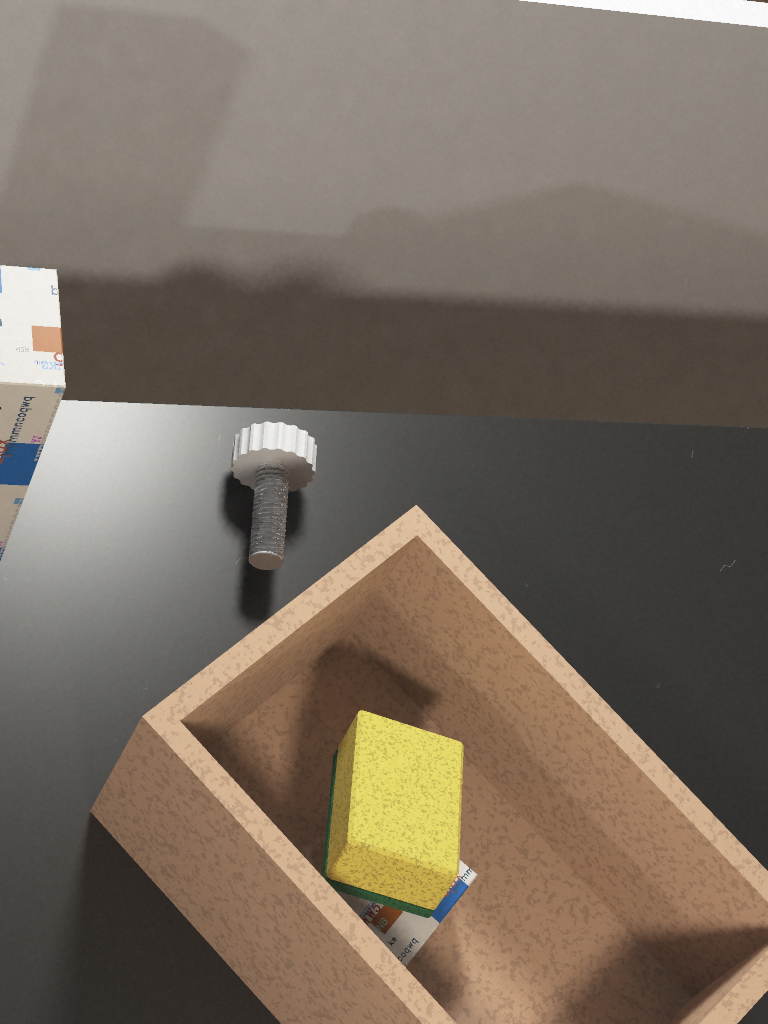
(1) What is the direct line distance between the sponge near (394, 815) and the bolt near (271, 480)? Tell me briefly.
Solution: It comes to 236mm.
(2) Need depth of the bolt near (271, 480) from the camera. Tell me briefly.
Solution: I'd say 1283mm.
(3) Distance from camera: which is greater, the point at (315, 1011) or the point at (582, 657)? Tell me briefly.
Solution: The point at (582, 657) is the more distant one.
